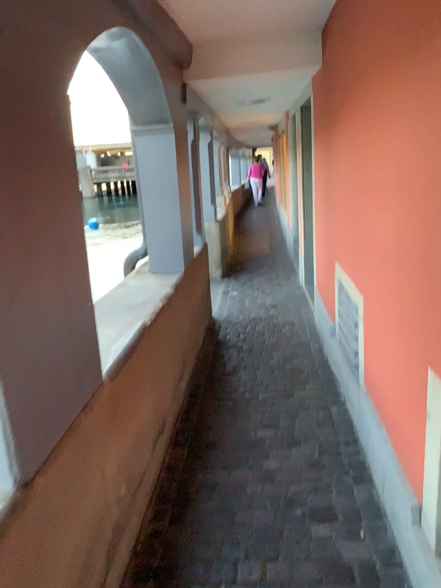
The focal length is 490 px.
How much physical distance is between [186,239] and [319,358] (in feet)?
4.42

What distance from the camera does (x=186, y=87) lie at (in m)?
3.64

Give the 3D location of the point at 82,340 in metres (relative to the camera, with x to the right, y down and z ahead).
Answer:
(-0.43, 0.16, 1.52)

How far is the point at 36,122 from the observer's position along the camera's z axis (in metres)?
1.24

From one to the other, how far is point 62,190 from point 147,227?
75.4 inches

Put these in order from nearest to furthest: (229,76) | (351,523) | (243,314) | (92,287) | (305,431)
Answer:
(351,523) < (305,431) < (92,287) < (229,76) < (243,314)

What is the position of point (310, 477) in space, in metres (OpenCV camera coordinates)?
(0.41, 0.85, 2.19)

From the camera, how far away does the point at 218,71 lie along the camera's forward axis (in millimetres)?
3453

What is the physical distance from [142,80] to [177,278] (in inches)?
48.2

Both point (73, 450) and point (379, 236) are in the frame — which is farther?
point (379, 236)

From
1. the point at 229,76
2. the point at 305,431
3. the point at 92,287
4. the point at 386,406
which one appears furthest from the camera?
the point at 229,76

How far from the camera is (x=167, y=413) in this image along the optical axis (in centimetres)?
261

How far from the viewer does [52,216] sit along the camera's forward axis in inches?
52.0

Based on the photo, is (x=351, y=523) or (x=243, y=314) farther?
(x=243, y=314)

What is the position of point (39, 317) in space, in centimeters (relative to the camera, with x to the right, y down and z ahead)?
(-45, 7, 123)

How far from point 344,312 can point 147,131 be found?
165cm

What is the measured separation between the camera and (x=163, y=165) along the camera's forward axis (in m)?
3.20

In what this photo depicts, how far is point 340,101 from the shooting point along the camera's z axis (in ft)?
8.49

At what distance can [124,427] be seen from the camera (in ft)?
6.00

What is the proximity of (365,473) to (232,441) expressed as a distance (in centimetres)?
69

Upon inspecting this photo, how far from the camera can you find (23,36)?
1206mm

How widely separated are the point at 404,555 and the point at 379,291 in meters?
0.92

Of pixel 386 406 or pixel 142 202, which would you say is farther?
pixel 142 202
